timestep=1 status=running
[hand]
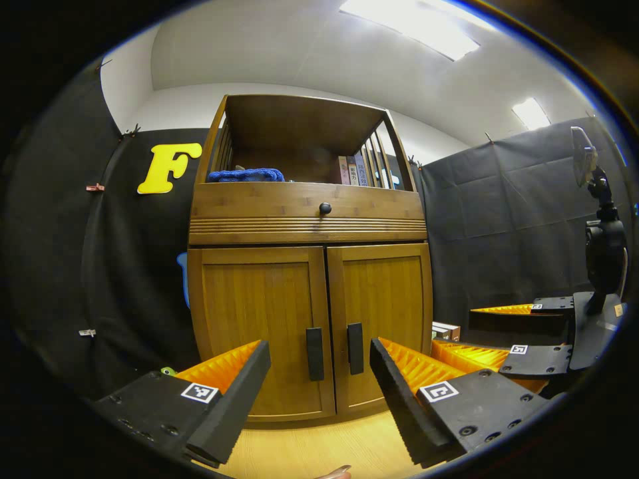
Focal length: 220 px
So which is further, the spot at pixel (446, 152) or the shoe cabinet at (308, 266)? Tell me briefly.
The spot at pixel (446, 152), I'd say.
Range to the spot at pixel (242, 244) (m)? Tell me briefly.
0.405 m or so.
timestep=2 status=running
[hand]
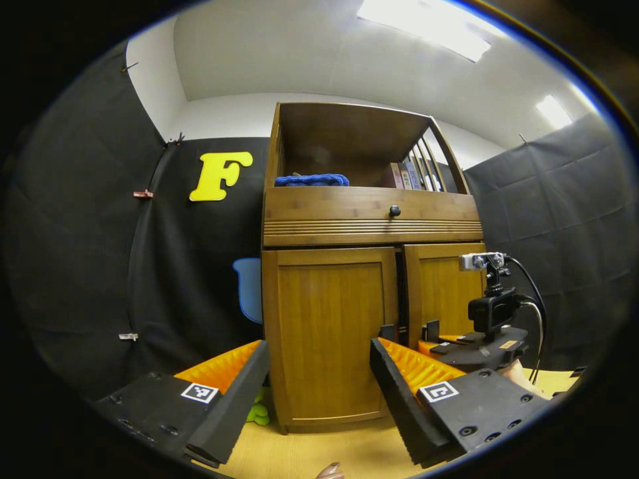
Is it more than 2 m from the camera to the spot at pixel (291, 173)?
no
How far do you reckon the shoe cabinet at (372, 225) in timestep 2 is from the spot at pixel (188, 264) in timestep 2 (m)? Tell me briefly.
Best guess: 0.741 m.
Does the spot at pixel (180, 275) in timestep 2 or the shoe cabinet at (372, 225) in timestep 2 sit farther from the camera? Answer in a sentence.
My answer is the spot at pixel (180, 275) in timestep 2.
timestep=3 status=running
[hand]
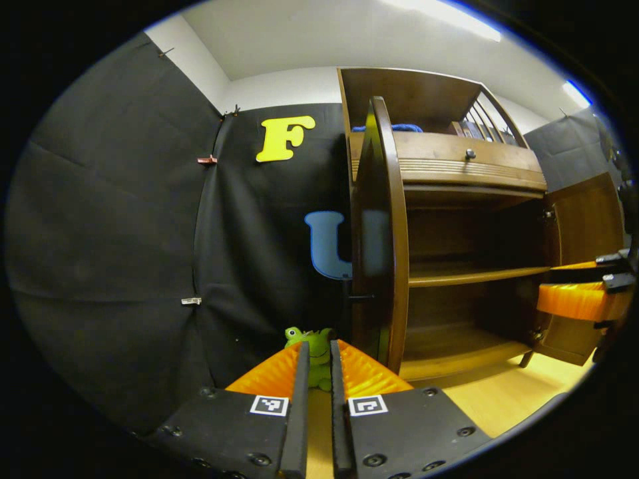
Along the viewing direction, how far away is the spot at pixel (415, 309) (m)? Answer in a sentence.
It's roughly 0.725 m from the lens.
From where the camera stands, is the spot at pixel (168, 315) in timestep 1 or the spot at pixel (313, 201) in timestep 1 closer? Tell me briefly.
Going with the spot at pixel (313, 201) in timestep 1.
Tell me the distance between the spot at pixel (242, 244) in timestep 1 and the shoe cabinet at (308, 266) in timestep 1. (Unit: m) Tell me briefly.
Around 0.142 m.
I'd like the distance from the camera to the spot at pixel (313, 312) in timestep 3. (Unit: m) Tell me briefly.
0.848 m, roughly.
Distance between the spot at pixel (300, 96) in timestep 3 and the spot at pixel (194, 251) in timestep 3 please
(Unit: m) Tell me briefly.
Roughly 1.283 m in a straight line.
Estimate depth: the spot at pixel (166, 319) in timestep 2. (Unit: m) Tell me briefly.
Approximately 0.660 m.
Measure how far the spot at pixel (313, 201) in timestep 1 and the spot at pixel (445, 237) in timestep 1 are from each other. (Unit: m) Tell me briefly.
Around 1.077 m.
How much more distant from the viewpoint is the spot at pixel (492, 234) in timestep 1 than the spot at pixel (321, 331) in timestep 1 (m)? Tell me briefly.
About 0.504 m further away.
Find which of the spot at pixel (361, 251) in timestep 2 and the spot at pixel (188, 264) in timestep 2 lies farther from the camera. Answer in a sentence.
I think the spot at pixel (188, 264) in timestep 2.
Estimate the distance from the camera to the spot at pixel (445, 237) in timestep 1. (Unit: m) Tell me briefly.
Maybe 1.169 m.
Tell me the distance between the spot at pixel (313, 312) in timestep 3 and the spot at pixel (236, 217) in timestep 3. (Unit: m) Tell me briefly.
About 0.568 m.
